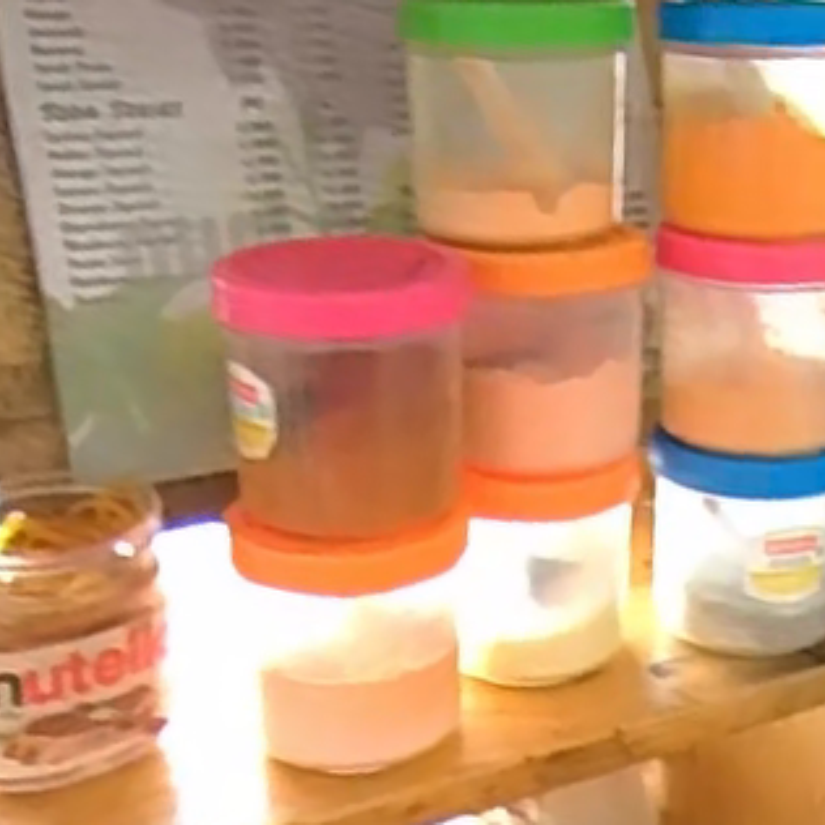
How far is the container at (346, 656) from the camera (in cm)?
57.4
